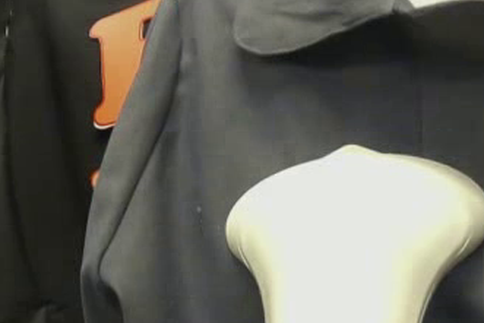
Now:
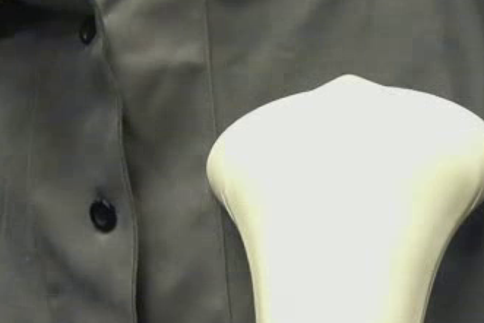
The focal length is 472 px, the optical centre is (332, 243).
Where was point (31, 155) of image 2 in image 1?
hidden
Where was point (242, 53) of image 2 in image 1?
out of view
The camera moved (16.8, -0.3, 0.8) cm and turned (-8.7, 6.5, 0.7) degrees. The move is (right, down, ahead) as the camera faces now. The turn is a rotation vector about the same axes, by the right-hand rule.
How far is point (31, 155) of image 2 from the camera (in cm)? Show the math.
In image 1: hidden, so can't triangulate
Depth ~ 18.7 cm
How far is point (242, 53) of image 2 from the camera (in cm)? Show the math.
In image 1: out of view, so can't triangulate
Depth ~ 17.8 cm
